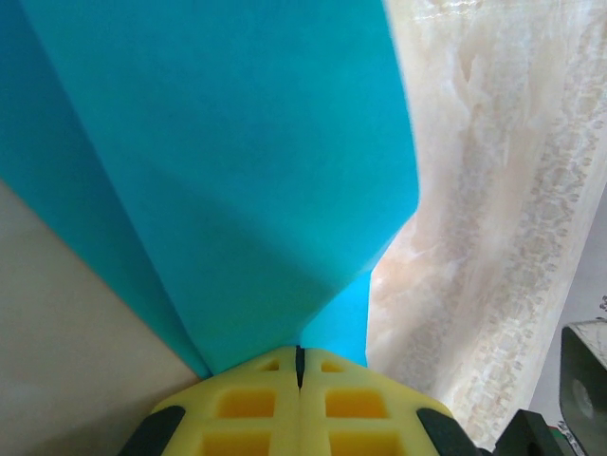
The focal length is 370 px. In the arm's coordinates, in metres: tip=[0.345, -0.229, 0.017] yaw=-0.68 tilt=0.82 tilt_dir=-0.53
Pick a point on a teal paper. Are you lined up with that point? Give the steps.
Teal paper: at (245, 123)
Going straight down, the gripper lands at: (294, 364)
Gap right in the image ≈ -0.014 m
Gap up in the image ≈ 0.060 m
Image right, in the arm's axes = (cos(yaw), sin(yaw)) = (cos(-0.68), sin(-0.68)) = (0.778, -0.629)
Image up, in the arm's axes = (-sin(yaw), cos(yaw)) = (0.629, 0.778)
Move = gap right × image right + gap up × image up = -0.014 × (0.778, -0.629) + 0.060 × (0.629, 0.778) = (0.027, 0.055) m
Goal = tip + move = (0.345, -0.229) + (0.027, 0.055) = (0.372, -0.174) m
Distance to move = √(0.027² + 0.055²) = 0.061 m
Lined up (within 0.02 m)? 0.061 ≥ 0.02, so no
